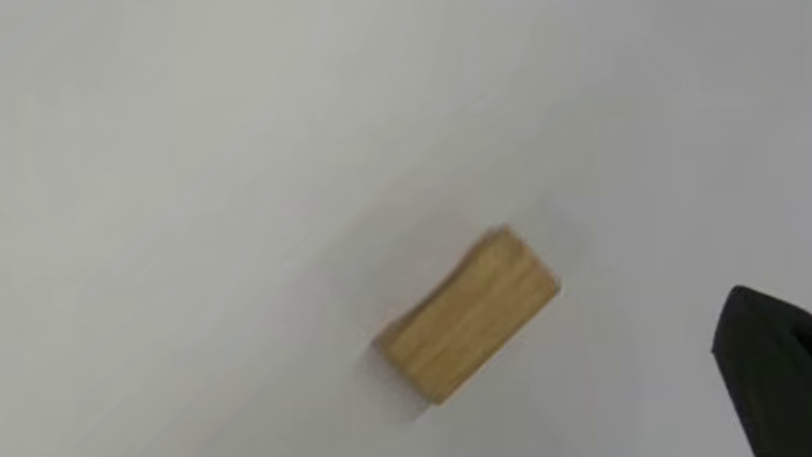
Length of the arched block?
Approx. 0.062 meters.
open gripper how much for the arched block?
Approx. 0.030 meters.
